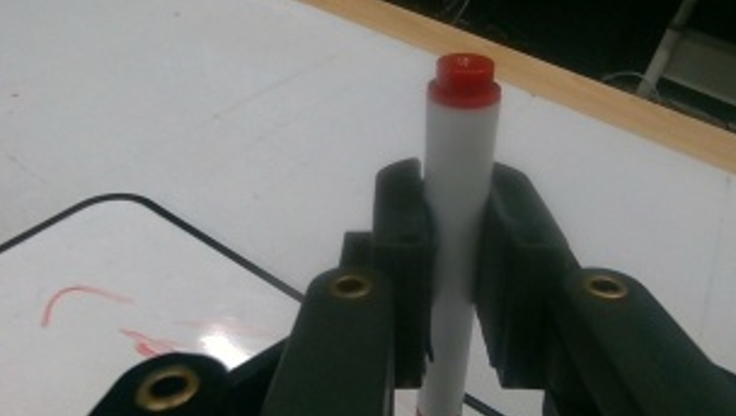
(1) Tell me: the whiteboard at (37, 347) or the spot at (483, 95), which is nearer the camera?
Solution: spot at (483, 95)
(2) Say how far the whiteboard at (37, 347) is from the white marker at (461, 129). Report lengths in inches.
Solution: 6.0
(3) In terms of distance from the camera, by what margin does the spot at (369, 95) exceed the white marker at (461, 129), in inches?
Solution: 8.9
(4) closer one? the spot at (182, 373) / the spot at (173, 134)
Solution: spot at (182, 373)
